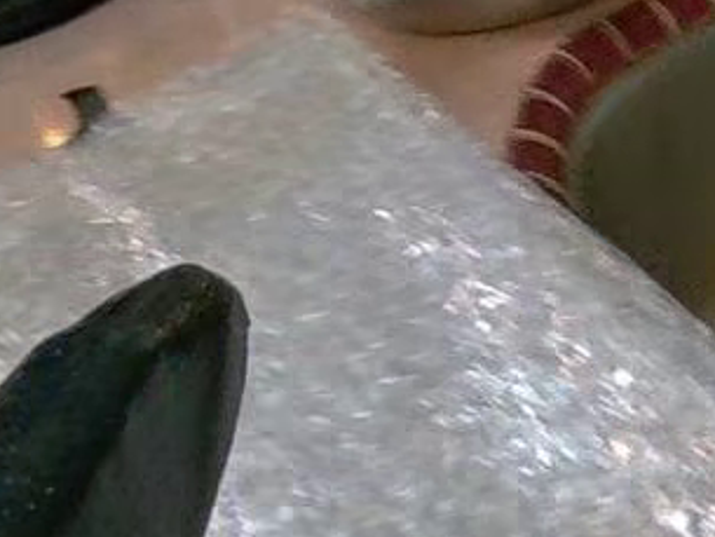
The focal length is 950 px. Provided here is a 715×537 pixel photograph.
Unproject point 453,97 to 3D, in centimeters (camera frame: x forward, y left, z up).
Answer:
(29.5, -3.0, 5.4)

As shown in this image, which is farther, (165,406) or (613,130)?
(613,130)

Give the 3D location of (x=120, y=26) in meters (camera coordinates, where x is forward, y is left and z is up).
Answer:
(0.444, 0.106, 0.110)

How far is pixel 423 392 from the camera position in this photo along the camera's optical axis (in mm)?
183

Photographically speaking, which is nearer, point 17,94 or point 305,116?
point 305,116

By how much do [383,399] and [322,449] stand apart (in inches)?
0.59

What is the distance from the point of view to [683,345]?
0.550ft

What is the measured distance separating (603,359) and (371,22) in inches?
8.31

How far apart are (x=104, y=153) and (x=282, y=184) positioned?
0.281 ft

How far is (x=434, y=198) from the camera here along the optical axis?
23.1 cm

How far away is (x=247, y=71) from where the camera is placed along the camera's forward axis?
1.085ft

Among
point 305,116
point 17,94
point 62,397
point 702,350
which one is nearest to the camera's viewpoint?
point 62,397

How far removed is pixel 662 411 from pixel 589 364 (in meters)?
0.019

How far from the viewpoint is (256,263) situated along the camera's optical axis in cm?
23.8

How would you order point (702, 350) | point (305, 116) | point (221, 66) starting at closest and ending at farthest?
point (702, 350), point (305, 116), point (221, 66)

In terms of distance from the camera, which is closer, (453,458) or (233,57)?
(453,458)

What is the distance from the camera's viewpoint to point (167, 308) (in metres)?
0.090

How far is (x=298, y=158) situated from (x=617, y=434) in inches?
5.60

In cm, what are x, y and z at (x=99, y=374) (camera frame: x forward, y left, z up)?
(7.7, 2.0, -0.8)

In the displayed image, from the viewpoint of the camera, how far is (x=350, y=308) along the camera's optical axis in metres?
0.211

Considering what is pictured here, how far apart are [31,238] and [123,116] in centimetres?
6.3

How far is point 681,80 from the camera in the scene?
305 millimetres

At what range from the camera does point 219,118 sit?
0.309 metres
